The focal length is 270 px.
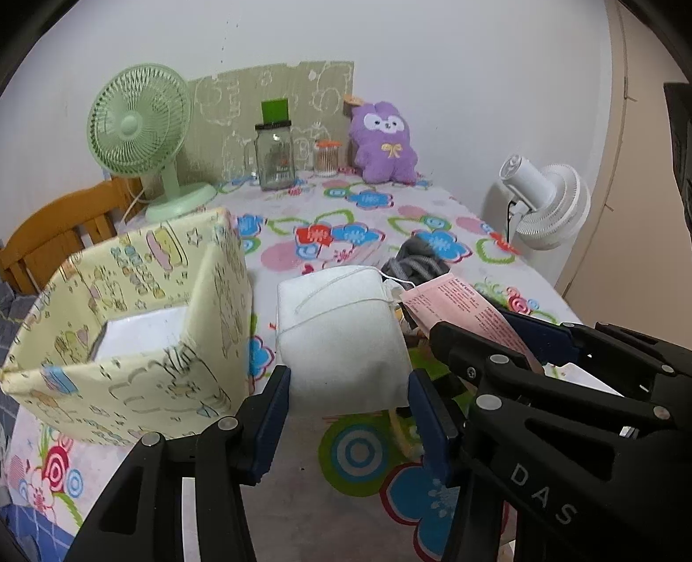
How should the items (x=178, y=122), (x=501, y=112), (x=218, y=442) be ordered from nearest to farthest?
1. (x=218, y=442)
2. (x=178, y=122)
3. (x=501, y=112)

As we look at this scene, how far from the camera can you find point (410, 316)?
0.474 ft

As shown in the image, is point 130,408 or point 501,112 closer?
point 130,408

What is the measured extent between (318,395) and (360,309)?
0.158 feet

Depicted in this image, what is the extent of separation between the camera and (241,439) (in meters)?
0.067

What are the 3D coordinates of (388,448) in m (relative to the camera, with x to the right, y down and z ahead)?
(0.027, 0.105, 0.147)

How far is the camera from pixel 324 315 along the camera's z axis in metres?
0.137

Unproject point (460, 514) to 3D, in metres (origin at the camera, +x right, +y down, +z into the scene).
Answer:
(0.027, 0.054, 0.042)

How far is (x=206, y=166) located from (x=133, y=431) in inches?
24.73

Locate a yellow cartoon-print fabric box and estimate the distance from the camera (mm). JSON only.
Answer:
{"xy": [124, 329], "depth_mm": 209}

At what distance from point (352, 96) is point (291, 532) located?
72.1 centimetres

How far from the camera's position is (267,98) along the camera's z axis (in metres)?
0.504

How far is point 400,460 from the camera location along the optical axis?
0.459ft

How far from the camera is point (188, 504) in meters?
0.105

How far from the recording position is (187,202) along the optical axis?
46.3cm

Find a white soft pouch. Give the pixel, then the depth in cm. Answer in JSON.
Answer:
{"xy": [341, 338], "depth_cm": 12.6}

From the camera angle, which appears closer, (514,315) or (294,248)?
(514,315)

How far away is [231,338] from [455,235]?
1.072ft

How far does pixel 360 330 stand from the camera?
128 mm
